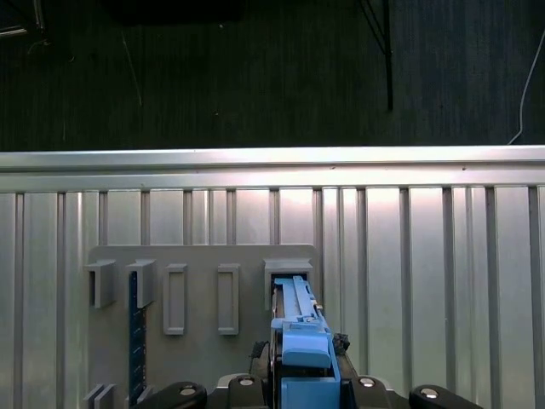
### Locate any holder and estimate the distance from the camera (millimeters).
[205, 265], 295 mm

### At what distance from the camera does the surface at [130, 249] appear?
299 mm

